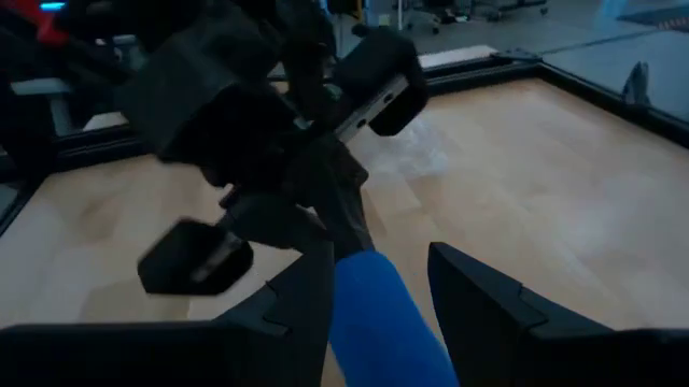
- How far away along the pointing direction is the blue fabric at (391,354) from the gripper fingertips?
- About 0.7 cm.
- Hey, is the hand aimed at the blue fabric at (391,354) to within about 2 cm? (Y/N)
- N
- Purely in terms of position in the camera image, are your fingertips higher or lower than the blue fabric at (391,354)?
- Higher.
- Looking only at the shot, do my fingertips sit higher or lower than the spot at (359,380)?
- Higher.
